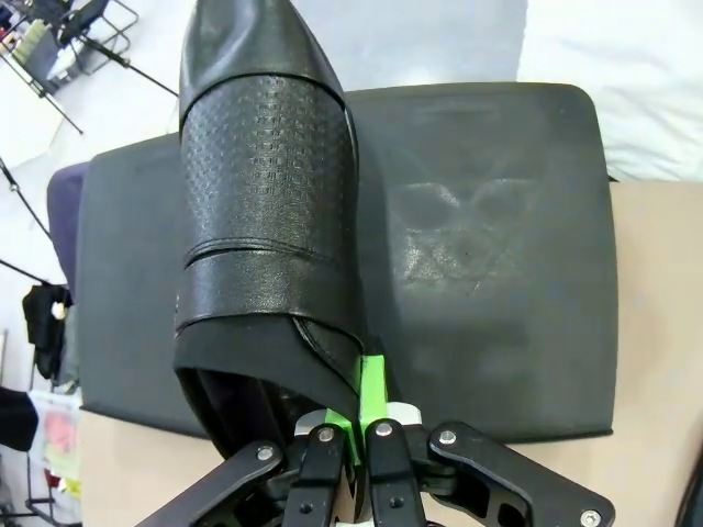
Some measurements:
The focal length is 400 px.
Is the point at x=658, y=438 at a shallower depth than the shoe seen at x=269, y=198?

No

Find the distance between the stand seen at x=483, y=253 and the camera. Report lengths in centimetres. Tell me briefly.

Estimated at 24.5cm.

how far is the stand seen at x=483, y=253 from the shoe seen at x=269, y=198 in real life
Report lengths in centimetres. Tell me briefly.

~16.4cm

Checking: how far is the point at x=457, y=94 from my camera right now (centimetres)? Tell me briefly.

The depth is 25.4cm.

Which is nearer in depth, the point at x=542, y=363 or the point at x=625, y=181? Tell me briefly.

The point at x=542, y=363 is in front.

